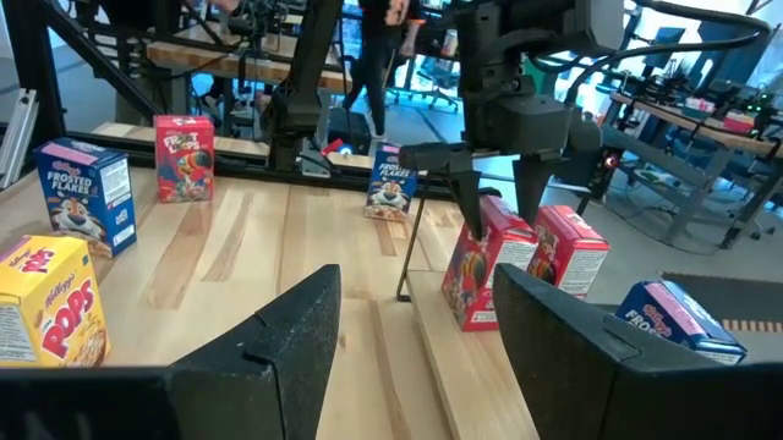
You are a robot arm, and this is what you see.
Input: Identify whether the red cereal box at <571, 252> is left or right of the gripper in the image.
Output: That's right.
Input: How big is the sideways gap from the hand to the yellow cereal box at <53, 319>, and which way?
Output: Just about 24.7 cm to the left.
Input: The red cereal box at <571, 252>: still ahead of the fingertips after they advance 50 cm in the direction they face?
Output: No
Input: Up or down from the gripper's aim in the wrist cam: how far to the yellow cereal box at <53, 319>?
Output: Move 10.8 cm down.
Input: Ignoring left-right and up-down, how far ahead of the fingers along the tool axis is the yellow cereal box at <53, 319>?
Output: 13.6 cm in the pointing direction.
